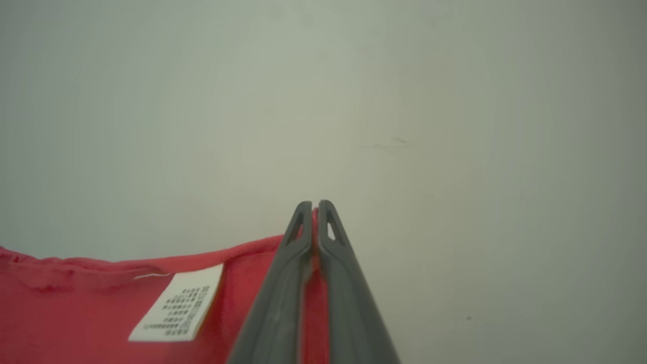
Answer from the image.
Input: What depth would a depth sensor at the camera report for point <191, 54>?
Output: About 396 mm
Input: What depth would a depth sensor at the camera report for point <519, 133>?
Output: About 338 mm
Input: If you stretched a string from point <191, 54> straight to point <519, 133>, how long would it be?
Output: About 511 mm
